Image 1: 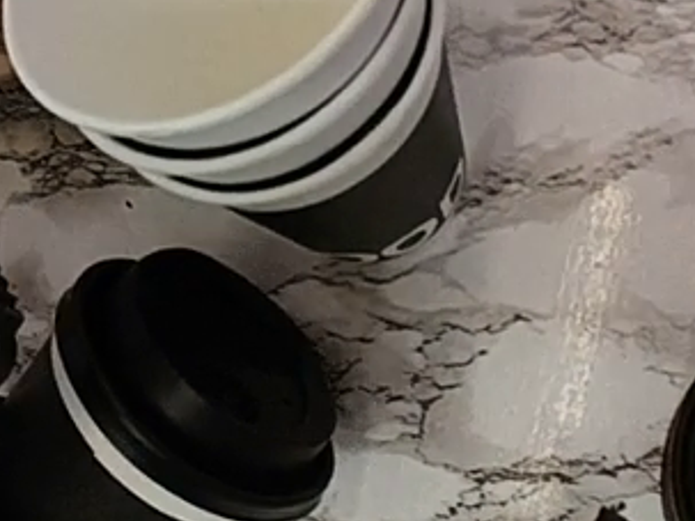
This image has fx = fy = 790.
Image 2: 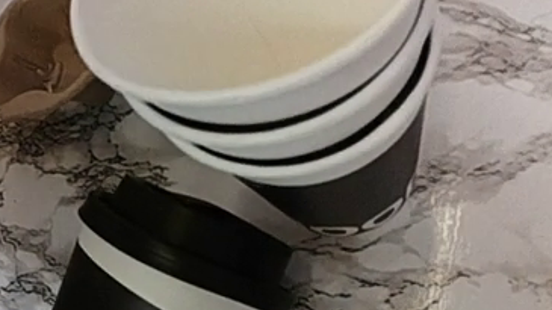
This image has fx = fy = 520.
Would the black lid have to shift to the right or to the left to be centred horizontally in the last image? Right.
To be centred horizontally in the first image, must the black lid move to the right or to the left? Right.
